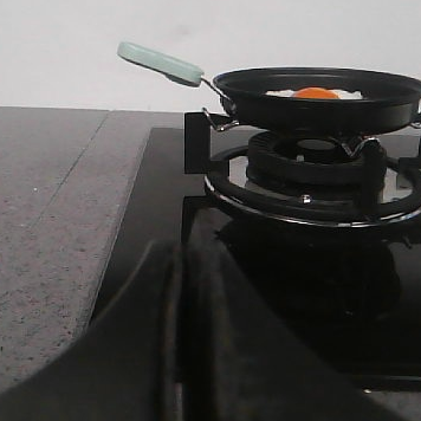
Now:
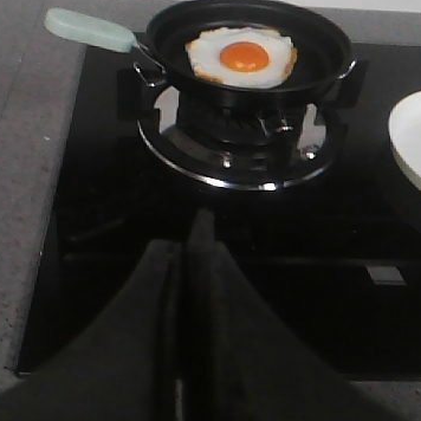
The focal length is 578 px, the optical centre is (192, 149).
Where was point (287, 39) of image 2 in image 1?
[356, 92]
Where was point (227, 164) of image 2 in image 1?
[305, 201]
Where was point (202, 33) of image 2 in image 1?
[268, 93]
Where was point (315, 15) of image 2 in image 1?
[382, 74]
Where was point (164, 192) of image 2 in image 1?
[239, 229]
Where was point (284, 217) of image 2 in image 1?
[379, 248]
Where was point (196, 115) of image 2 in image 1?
[268, 159]
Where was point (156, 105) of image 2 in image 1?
[223, 165]
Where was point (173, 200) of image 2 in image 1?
[249, 235]
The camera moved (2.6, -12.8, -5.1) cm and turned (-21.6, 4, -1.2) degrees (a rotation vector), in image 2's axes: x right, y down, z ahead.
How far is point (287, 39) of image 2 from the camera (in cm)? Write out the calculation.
Same point in image 1: (356, 92)
Lens distortion: small
Without the rotation = (356, 92) rotated by (21.6, -4, 1.2) degrees = (333, -141)
Disparity in y = -141 - 39 = -180 px
Pixels from centre = -141 - 149 = -290 px
Depth = (focal length × move down - pixels from centre × move ahead) / disparity = (578 × (-12.8) - (-290) × (-5.1)) / (-180) = (-7398.4 - 1479) / (-180) = -8877.4 / (-180) = 49.3 cm
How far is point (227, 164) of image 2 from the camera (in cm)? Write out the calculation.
Same point in image 1: (305, 201)
Lens distortion: small
Without the rotation = (305, 201) rotated by (21.6, -4, 1.2) degrees = (268, -19)
Disparity in y = -19 - 164 = -183 px
Pixels from centre = -19 - 149 = -168 px
Depth = (focal length × move down - pixels from centre × move ahead) / disparity = (578 × (-12.8) - (-168) × (-5.1)) / (-183) = (-7398.4 - 856.8) / (-183) = -8255.2 / (-183) = 45.1 cm
